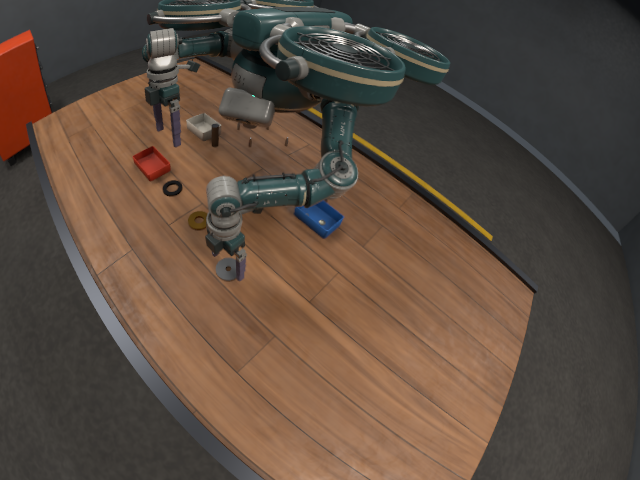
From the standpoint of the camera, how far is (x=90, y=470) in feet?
2.649

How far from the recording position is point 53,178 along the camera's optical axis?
0.752m

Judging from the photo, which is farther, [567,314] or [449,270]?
[567,314]

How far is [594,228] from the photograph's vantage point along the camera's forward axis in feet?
11.848

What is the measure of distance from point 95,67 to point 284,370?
4912mm

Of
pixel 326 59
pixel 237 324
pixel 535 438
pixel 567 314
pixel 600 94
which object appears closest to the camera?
pixel 326 59

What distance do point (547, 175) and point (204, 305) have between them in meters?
5.701

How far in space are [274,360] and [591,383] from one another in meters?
3.210

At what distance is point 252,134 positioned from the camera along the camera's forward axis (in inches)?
43.74

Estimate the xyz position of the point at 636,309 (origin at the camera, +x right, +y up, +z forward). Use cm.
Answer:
(508.9, -111.7, 261.1)

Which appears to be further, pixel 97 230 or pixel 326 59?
pixel 97 230

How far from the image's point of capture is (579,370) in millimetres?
1813

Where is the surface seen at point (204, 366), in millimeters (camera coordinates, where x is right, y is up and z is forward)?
(-262, -287, 587)

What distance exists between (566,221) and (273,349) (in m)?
4.678

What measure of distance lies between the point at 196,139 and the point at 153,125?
23.4 centimetres

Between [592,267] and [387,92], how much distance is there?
4.490 meters

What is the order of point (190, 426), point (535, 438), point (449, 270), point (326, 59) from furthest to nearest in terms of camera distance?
point (535, 438) → point (449, 270) → point (190, 426) → point (326, 59)

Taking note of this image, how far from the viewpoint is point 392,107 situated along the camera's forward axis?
3630mm

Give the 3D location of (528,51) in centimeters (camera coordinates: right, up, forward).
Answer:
(395.5, 357.6, 373.6)

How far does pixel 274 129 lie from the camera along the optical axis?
1.164 metres

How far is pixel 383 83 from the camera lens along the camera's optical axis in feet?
1.367

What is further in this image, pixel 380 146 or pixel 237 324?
pixel 380 146

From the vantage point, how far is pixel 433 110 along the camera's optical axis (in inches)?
157.94
